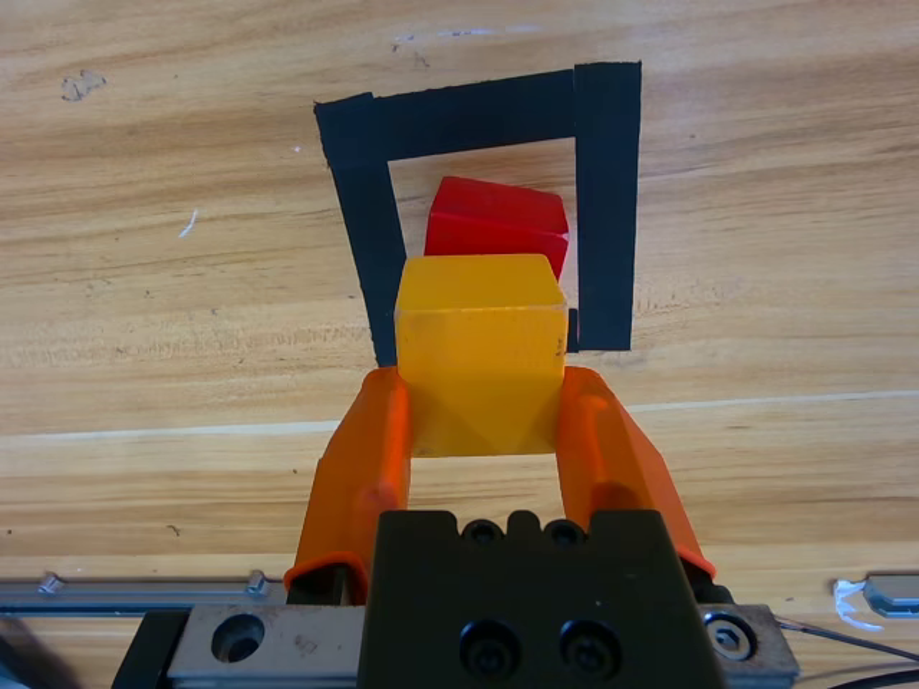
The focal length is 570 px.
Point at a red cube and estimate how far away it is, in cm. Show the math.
Location: (498, 227)
Edge pixels: (430, 212), (567, 238)
Apparent size = √((567 - 430)² + (238 - 212)²) = 139 px
Real size ≈ 3.9 cm
Distance = focal length · real size / apparent size = 570 · 3.9 / 139 = 16.0 cm
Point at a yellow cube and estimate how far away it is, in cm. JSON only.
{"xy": [480, 353], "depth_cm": 12.8}
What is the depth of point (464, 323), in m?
0.12
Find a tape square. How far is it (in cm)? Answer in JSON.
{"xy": [606, 203], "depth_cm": 19.0}
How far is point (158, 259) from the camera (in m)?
0.22
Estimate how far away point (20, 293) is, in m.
0.23
